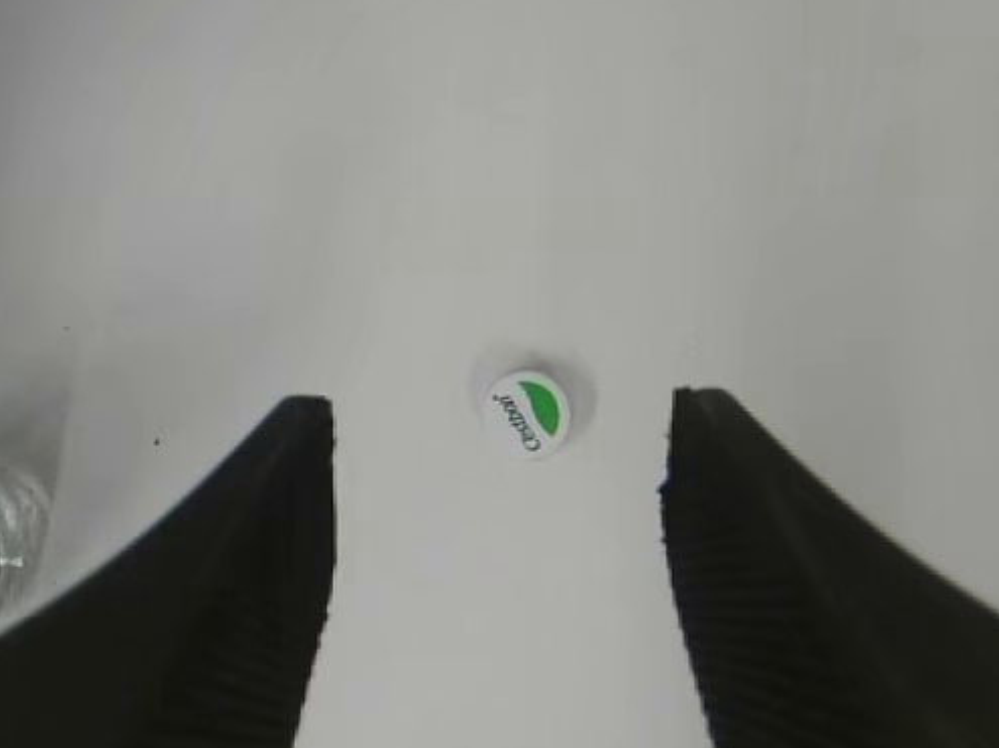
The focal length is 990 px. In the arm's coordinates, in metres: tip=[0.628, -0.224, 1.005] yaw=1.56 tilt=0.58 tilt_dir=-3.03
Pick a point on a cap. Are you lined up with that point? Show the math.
Cap: at (527, 408)
Where the gripper would land: (542, 423)
Offset right in the picture ≈ -0.005 m
Offset up in the picture ≈ 0.005 m
Picture right, in the arm's axes = (cos(yaw), sin(yaw)) = (cos(1.56), sin(1.56)) = (0.011, 1.000)
Picture up, in the arm's axes = (-sin(yaw), cos(yaw)) = (-1.000, 0.011)
Move = offset right × picture right + offset up × picture up = -0.005 × (0.011, 1.000) + 0.005 × (-1.000, 0.011) = (-0.005, -0.005) m
Target = tip + move = (0.628, -0.224) + (-0.005, -0.005) = (0.623, -0.229) m
Distance to move = √((-0.005)² + (-0.005)²) = 0.007 m
Lined up (within 0.02 m)? 0.007 < 0.02, so yes
